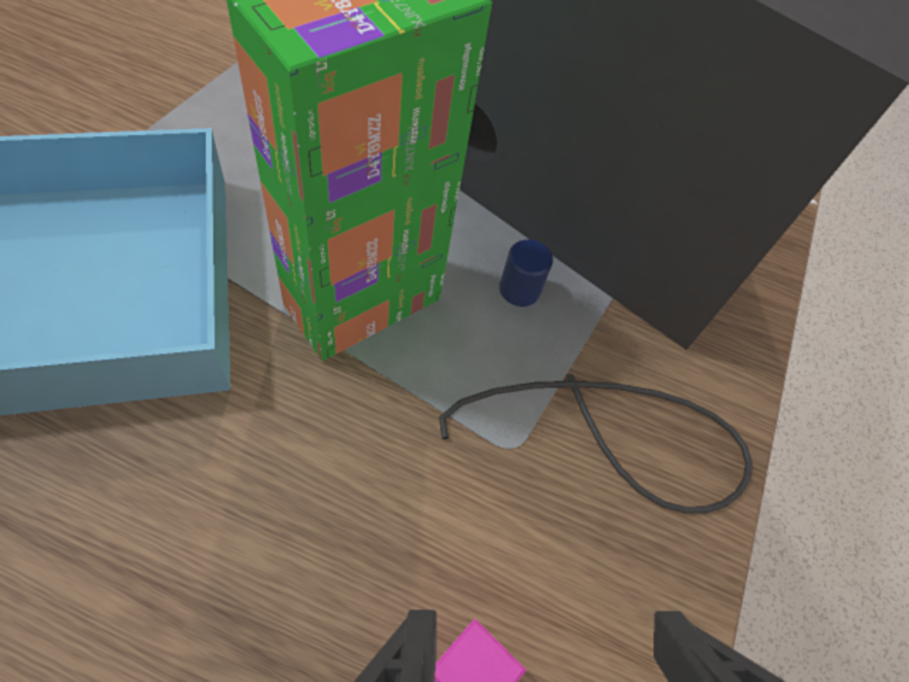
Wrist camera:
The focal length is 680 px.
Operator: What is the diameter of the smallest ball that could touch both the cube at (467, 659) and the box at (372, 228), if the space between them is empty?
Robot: 0.14 m
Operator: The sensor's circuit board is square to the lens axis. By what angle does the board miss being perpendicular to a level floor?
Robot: 59 deg
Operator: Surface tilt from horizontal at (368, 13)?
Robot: 0 deg
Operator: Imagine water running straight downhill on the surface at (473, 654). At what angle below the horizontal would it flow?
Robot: 0 deg
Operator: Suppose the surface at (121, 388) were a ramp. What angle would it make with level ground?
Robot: 90 deg
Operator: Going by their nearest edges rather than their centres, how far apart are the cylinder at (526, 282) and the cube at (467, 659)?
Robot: 0.16 m
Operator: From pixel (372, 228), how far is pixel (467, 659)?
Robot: 0.17 m
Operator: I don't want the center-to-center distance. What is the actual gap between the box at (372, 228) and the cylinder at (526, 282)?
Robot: 0.03 m
